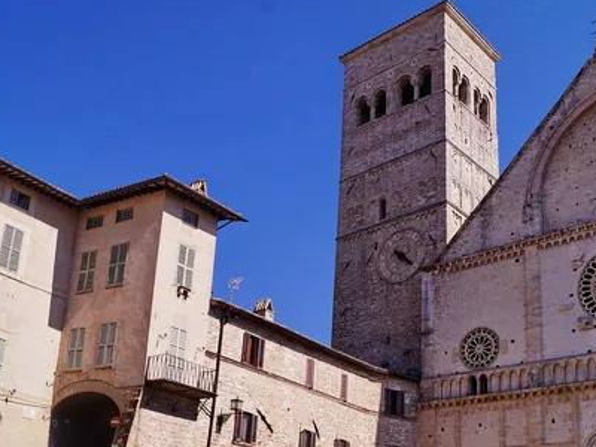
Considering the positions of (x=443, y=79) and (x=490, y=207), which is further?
(x=443, y=79)

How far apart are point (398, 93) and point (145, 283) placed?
22030mm

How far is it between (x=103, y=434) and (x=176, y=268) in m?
6.09

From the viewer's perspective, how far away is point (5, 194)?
25519 mm

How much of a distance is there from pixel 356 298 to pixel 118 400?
17.7m

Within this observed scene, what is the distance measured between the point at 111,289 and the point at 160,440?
4779 mm

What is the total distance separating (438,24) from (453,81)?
2.89 meters

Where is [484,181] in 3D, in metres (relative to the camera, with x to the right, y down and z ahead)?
(8.99, -2.04, 41.92)

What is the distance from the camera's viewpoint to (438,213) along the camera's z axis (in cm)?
3811

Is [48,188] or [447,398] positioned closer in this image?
[48,188]

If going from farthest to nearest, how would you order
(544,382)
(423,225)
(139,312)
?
(423,225) → (544,382) → (139,312)

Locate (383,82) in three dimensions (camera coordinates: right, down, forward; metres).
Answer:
(4.34, -7.13, 44.23)

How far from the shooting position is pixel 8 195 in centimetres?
2560

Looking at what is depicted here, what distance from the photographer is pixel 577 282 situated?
30566mm

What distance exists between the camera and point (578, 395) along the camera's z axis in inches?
1149

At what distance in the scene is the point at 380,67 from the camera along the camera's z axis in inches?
1764

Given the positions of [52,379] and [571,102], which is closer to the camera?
[52,379]

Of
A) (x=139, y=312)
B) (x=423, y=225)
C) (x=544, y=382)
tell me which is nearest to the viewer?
(x=139, y=312)

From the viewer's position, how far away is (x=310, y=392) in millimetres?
29574

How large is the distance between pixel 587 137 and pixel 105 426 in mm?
20064

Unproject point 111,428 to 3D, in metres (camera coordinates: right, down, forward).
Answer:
(-5.79, 6.35, 27.29)

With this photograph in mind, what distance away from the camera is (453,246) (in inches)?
1384

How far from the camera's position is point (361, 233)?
41235 mm
